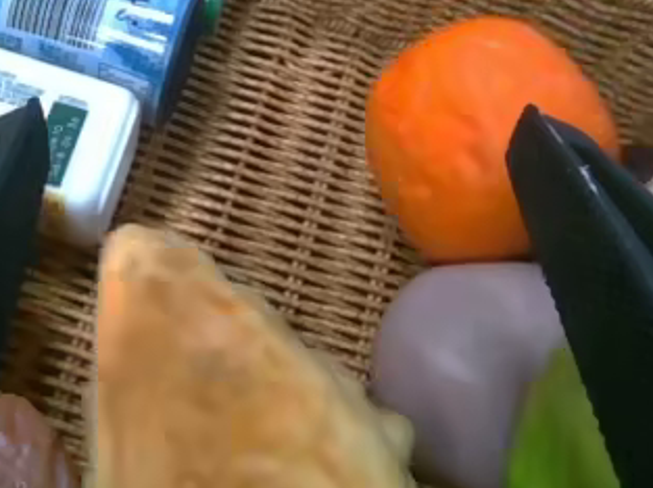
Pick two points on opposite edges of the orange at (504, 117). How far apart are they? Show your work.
Physical size ≈ 7.0 cm
Edge pixels: (395, 214), (572, 58)
Size in pixels = √((572 − 395)² + (214 − 58)²) = 236 px
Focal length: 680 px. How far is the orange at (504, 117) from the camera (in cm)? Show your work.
Distance = focal length × physical size ÷ size in pixels = 680 × 7.0 ÷ 236 = 20.2 cm
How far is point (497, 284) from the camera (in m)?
0.18
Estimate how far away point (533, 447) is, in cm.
14.8
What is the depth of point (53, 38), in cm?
20.3
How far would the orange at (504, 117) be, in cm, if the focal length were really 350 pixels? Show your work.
Distance = focal length × physical size ÷ size in pixels = 350 × 7.0 ÷ 236 = 10.4 cm
